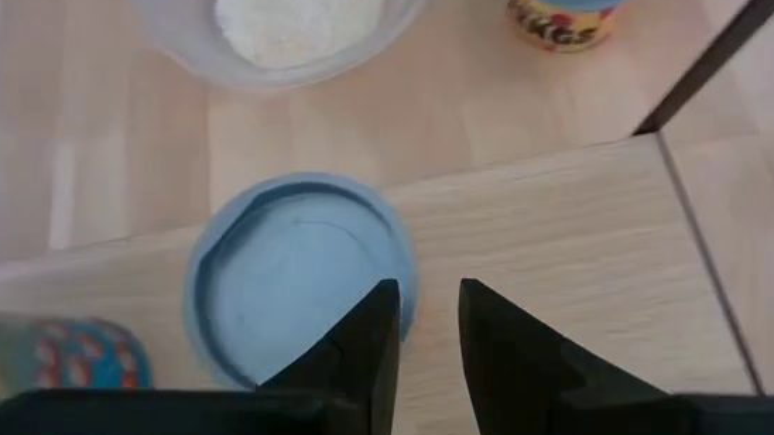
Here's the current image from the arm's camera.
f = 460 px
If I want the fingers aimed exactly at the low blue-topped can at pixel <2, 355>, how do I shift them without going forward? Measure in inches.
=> Left 4.4 inches / down 0.8 inches
